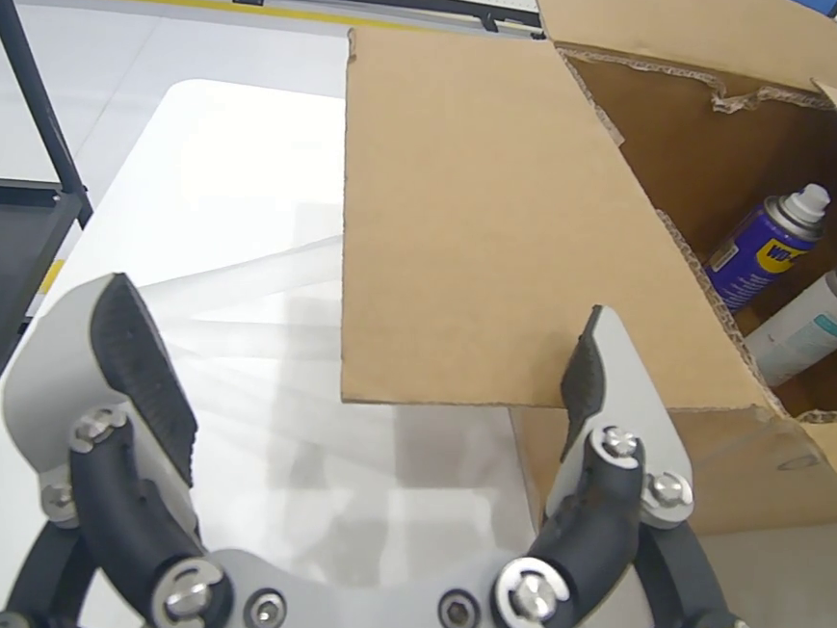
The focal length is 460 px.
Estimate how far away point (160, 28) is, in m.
1.922
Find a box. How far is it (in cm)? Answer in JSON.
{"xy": [487, 194], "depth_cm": 17.2}
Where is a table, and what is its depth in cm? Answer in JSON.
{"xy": [196, 163], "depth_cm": 40.3}
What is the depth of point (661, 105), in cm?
29.8
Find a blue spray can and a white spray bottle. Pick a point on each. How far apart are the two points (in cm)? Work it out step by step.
Blue spray can: at (772, 245), depth ≈ 30.1 cm
White spray bottle: at (833, 321), depth ≈ 26.5 cm
Gap in the image plane ≈ 5.1 cm
Depth gap = 30.1 − 26.5 = 3.6 cm
Straight-line distance = √(gap in the image plane² + depth gap²) = √(5.1² + 3.6²) = 6.2 cm
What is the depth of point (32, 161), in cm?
125.4
